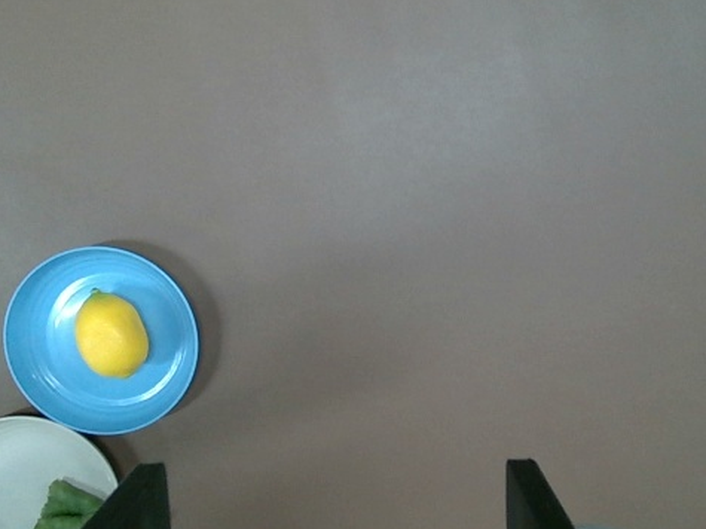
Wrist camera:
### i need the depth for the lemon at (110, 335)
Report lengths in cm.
54.7

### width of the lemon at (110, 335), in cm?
7.8

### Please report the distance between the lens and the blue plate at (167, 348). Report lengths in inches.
23.9

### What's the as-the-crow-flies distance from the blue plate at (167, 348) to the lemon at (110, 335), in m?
0.071

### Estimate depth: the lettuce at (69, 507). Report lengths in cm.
61.6

